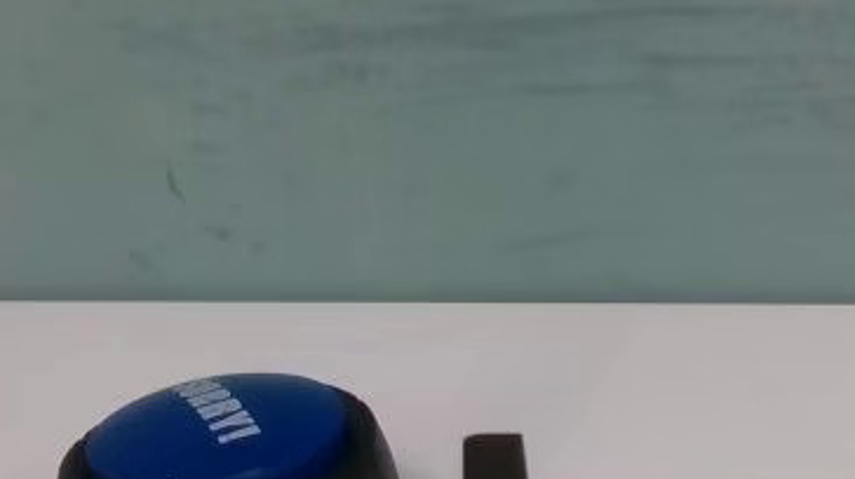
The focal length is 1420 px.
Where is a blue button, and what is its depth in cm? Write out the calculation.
Pixel: (219, 442)
Opposite edges: (91, 469), (344, 418)
Span in pixels = √((344 − 91)² + (469 − 418)²) = 258 px
Physical span ≈ 6.2 cm
Depth = focal length × physical span / span in pixels = 1420 × 6.2 / 258 = 34.1 cm
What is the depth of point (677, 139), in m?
0.48
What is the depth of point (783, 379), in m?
0.43
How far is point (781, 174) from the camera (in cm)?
47.7
